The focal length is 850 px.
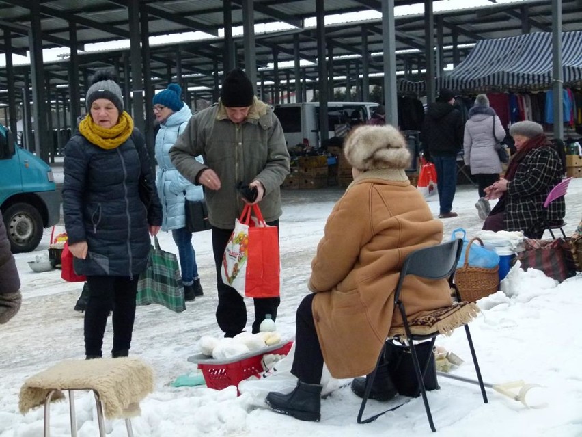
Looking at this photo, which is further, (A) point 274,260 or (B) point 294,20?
(B) point 294,20

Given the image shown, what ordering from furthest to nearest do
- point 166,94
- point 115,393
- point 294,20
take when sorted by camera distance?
point 294,20 → point 166,94 → point 115,393

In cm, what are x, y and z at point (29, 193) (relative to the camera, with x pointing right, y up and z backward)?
(-339, 33, -1105)

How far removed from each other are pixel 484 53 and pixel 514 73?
1.99 meters

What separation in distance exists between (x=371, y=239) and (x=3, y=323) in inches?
65.1

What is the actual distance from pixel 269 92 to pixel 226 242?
49.4m

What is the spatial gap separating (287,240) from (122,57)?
21501mm

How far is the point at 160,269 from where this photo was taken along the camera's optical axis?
5832 millimetres

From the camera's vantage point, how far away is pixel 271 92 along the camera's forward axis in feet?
168

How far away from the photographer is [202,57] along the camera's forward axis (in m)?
34.8

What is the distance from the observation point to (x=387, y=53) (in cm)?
1361

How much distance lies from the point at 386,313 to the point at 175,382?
1.57 metres

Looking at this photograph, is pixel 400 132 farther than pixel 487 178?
No

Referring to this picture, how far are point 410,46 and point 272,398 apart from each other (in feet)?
98.2

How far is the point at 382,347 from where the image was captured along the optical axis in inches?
155

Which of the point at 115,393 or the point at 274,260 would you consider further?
the point at 274,260

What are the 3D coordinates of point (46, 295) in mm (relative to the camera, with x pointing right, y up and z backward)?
(-2312, -729, -8031)

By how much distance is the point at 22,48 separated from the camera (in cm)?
2844

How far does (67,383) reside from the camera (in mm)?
3076

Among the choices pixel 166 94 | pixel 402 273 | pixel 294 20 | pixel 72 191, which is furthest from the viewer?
pixel 294 20

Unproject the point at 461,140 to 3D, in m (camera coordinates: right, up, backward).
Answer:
(2.50, 1.14, -12.49)

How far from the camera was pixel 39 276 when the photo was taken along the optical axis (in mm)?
9180

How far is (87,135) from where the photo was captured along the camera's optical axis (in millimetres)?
4789
